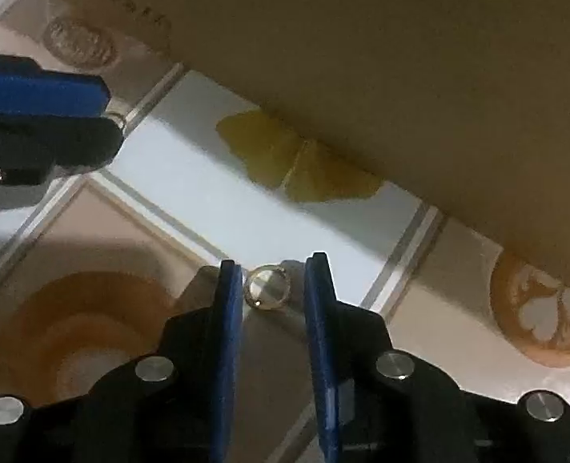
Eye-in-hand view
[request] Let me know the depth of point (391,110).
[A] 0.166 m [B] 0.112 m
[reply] [B] 0.112 m
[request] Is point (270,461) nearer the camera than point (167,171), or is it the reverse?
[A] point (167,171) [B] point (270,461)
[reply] [B] point (270,461)
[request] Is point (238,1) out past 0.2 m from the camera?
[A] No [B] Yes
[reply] [A] No
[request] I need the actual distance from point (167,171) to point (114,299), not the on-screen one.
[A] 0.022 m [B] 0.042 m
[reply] [B] 0.042 m
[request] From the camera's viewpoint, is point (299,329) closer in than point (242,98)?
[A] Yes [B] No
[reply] [A] Yes
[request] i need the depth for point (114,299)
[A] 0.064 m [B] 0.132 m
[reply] [B] 0.132 m
